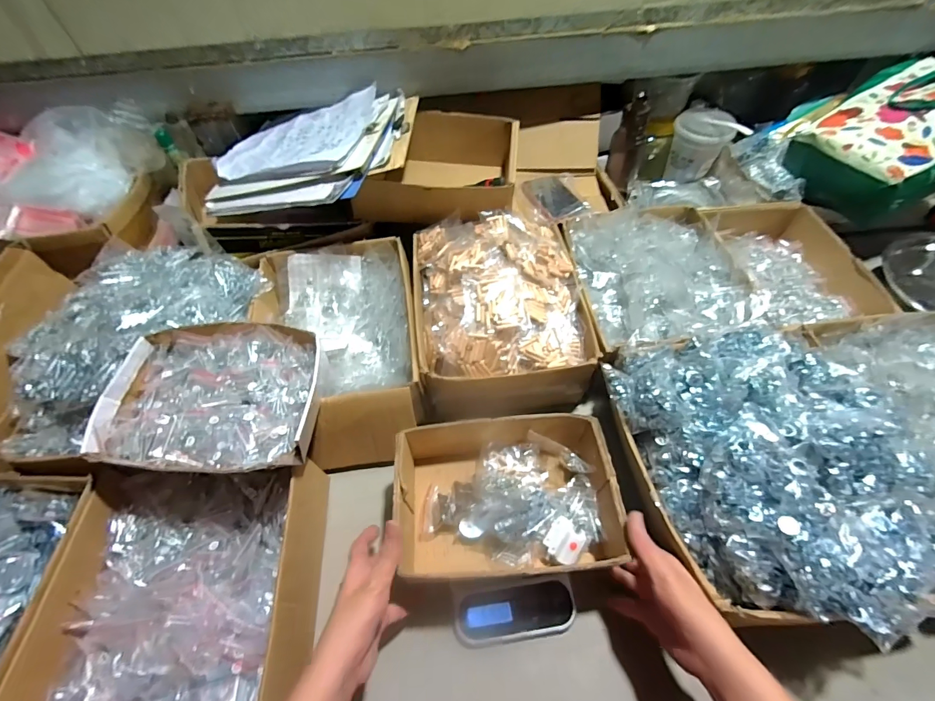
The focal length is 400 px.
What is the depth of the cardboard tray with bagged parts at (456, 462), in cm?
49.8
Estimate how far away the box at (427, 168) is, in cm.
75.2
